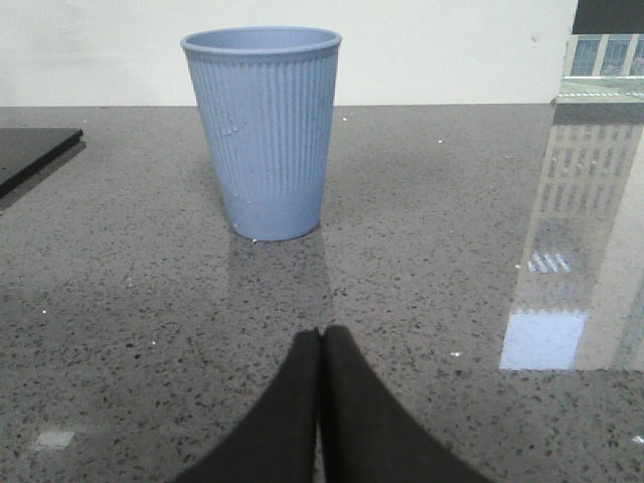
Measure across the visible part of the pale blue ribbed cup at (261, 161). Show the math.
True size ≈ 12.3 cm
Edge pixels: (261, 27), (261, 239)
Size in the image = 239 - 27 = 212 px
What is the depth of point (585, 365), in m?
0.199
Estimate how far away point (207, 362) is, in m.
0.201
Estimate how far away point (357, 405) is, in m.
0.077
